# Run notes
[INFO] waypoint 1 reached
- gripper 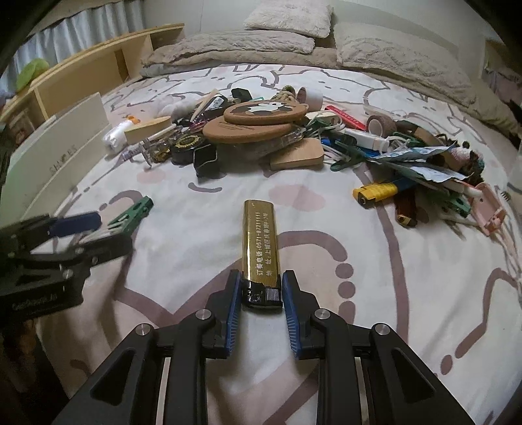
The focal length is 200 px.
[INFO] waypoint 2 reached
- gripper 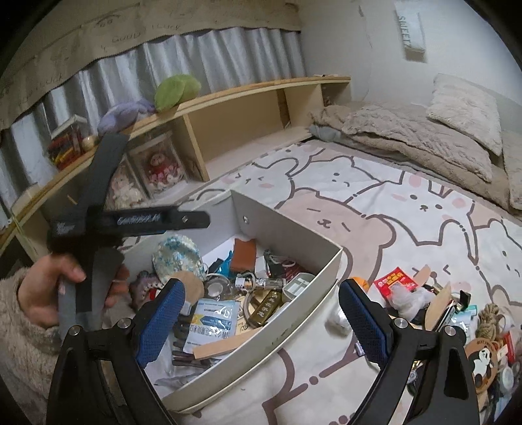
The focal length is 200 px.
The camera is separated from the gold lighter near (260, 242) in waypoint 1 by 13 cm.
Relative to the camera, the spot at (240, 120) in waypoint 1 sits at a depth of 18 cm.
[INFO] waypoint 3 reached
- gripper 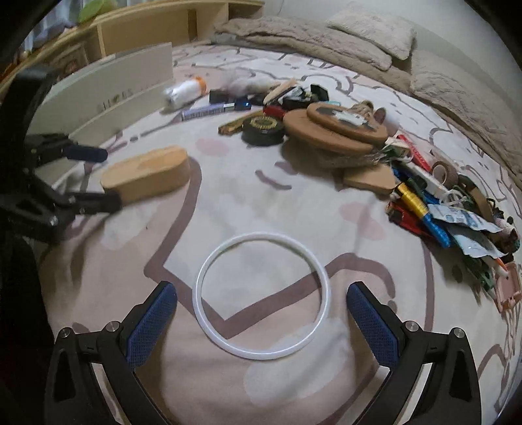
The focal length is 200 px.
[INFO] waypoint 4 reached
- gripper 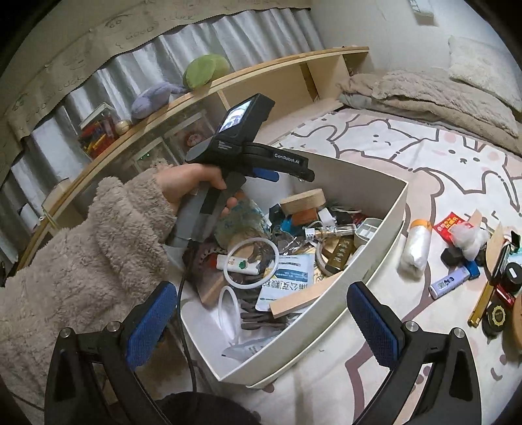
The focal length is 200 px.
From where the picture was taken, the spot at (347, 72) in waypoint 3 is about 47 cm away.
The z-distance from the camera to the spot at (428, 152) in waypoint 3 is 25 cm.
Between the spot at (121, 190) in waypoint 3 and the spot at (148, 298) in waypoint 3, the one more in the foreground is the spot at (148, 298) in waypoint 3.
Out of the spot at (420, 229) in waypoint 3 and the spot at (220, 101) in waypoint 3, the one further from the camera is the spot at (220, 101) in waypoint 3.
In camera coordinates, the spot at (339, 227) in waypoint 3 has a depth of 15 cm.
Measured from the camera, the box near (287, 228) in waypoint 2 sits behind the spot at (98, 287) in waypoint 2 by 20 cm.
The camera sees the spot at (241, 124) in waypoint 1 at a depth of 19 cm.
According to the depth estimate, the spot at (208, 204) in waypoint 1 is 16 cm from the camera.
